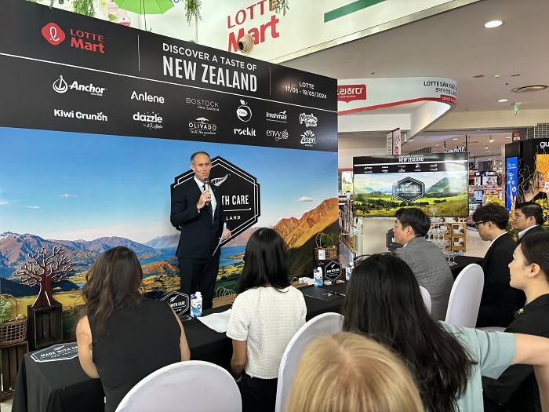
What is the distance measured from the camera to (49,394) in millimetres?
1625

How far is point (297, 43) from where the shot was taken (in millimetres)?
5234

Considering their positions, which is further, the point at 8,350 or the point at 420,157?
the point at 420,157

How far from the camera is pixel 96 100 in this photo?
276cm

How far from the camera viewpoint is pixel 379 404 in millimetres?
560

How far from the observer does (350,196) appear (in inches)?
464

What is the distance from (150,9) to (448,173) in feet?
14.7

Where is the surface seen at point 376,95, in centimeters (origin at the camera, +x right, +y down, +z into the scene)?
(178, -192, 693)

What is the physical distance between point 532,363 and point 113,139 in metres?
2.70

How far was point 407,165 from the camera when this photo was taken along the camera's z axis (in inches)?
235

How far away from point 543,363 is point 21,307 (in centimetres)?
274

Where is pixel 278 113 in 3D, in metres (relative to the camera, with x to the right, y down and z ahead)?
(0.04, -0.92, 3.98)

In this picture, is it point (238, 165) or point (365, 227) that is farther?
point (365, 227)

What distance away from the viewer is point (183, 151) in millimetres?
3246

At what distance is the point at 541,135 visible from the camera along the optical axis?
10344 mm

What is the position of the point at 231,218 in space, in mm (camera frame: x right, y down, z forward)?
(-390, 115, 3645)

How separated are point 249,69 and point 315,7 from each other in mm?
1953

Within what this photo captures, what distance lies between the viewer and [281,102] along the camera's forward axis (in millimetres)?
4004

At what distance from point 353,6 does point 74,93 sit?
3313 millimetres

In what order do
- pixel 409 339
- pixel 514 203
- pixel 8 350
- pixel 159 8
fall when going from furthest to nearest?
pixel 514 203 > pixel 159 8 > pixel 8 350 > pixel 409 339

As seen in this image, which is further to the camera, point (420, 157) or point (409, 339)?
point (420, 157)

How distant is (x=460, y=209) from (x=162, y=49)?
466cm

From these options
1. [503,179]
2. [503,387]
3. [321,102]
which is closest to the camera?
[503,387]
